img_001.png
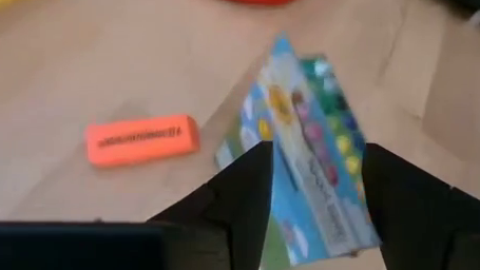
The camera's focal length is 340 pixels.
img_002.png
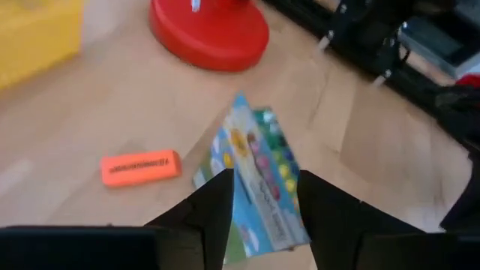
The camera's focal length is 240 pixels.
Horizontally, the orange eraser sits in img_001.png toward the left.
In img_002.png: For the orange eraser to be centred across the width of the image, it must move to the right.
